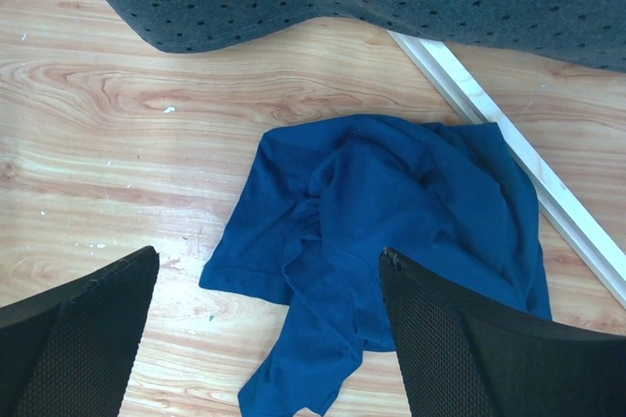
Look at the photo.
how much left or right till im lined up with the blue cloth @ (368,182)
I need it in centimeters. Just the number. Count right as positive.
7.0

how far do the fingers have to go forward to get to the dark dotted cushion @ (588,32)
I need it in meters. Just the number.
0.144

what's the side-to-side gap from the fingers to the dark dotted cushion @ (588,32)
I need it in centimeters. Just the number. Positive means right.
19.1

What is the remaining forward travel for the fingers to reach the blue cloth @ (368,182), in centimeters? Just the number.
11.2

